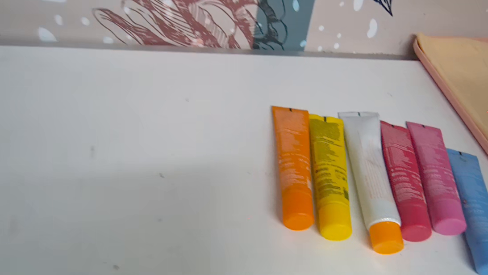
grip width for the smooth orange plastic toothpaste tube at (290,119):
0.03 m
